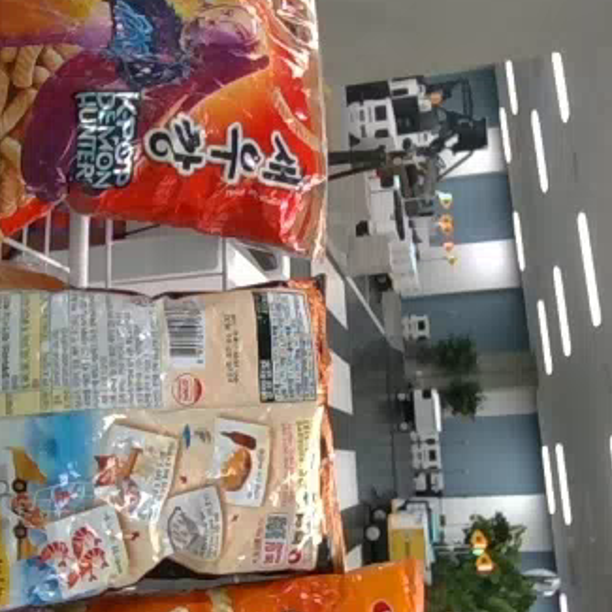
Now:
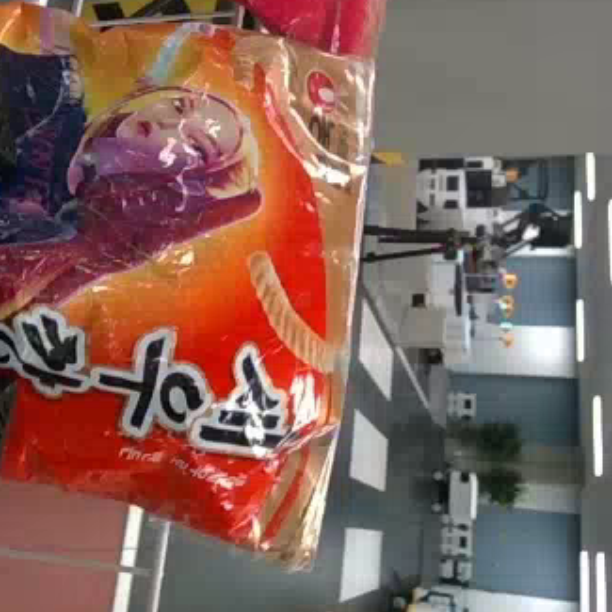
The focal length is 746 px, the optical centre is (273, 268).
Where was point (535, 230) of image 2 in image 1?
[455, 137]
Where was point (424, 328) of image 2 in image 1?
[371, 255]
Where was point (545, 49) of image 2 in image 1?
out of view
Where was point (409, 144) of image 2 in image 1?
[336, 75]
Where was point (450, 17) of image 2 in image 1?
out of view
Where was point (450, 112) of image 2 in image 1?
[369, 41]
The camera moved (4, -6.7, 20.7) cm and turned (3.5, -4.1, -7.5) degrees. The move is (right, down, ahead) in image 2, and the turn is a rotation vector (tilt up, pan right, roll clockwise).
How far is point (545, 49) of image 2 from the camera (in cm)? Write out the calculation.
Match in image 1: out of view, so can't triangulate
Estimated depth ~ 180.5 cm
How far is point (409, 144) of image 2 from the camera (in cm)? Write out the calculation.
Match in image 1: (336, 75)
Lens distortion: small
With the camera's turn undone = (336, 75) rotated by (-3.5, 4.1, 7.5) degrees = (411, 134)
Shift in y = 134 - 144 = -10 px
Pixels from centre = 134 - 268 = -134 px
Depth = (focal length * move down - pixels from centre * move ahead) / shift = (746 * (-6.7) - (-134) * 20.7) / (-10) = (-4998.2 - (-2773.8)) / (-10) = -2224.4 / (-10) = 222.4 cm
